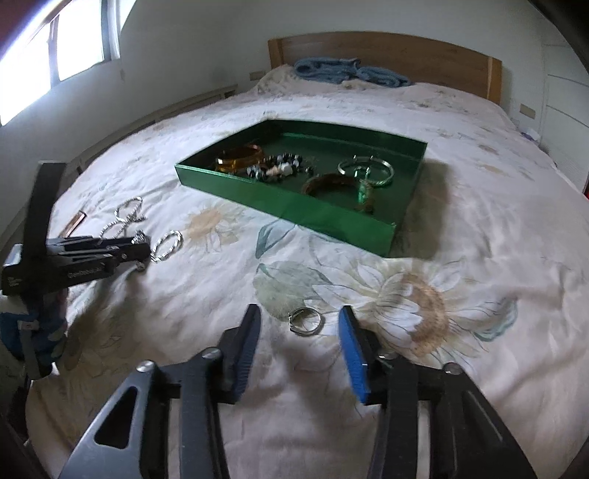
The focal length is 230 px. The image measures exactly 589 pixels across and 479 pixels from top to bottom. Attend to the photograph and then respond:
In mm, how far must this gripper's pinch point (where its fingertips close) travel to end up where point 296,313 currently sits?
10

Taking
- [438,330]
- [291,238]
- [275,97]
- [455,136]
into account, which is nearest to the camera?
[438,330]

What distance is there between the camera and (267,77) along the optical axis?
124.3 cm

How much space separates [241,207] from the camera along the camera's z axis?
0.228m

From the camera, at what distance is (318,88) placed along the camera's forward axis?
3.621 feet

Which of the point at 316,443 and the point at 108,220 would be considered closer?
the point at 316,443

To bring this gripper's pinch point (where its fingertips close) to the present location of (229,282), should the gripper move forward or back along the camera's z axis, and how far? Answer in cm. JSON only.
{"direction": "forward", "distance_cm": 3.1}

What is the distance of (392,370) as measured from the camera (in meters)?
0.066

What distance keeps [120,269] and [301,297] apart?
19.6 centimetres

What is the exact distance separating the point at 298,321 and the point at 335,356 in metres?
0.032

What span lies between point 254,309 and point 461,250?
0.170m

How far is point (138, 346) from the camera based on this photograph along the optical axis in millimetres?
123

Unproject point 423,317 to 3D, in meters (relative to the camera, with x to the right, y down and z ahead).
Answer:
(0.077, 0.042, 0.124)

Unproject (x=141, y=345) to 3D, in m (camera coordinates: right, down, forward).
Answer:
(-0.114, 0.067, 0.123)

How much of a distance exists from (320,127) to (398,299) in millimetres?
324

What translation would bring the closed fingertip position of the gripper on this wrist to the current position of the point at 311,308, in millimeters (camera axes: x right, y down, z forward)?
(6, 0, 11)

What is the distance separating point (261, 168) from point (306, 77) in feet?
4.428

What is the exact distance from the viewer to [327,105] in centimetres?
64.6

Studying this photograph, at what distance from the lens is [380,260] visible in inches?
6.34

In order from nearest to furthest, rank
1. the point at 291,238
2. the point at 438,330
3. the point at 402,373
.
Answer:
the point at 402,373 < the point at 438,330 < the point at 291,238

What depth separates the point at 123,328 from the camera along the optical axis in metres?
0.133

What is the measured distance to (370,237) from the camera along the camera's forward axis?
16.4 cm

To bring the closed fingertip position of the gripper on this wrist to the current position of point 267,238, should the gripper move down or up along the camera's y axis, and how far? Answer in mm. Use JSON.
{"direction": "up", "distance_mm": 48}

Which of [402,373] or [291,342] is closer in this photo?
[402,373]

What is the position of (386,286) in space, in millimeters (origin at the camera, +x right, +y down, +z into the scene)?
(58, 24, 144)

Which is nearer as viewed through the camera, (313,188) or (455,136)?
(313,188)

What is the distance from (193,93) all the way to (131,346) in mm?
1987
